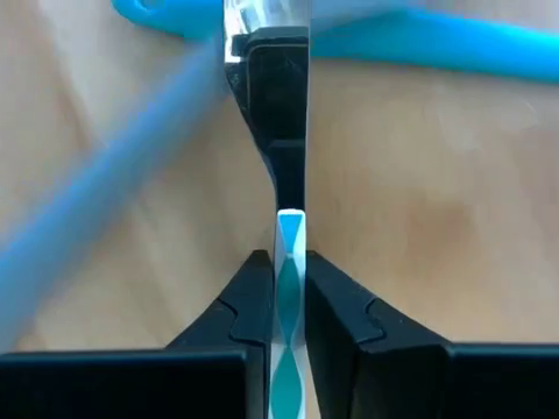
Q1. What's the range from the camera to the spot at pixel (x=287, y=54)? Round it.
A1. 8 centimetres

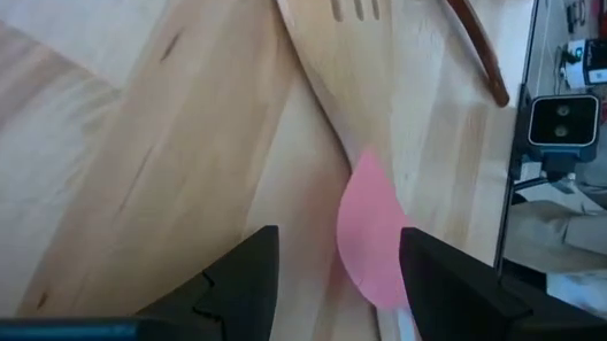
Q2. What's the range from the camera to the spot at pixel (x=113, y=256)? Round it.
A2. 7 centimetres

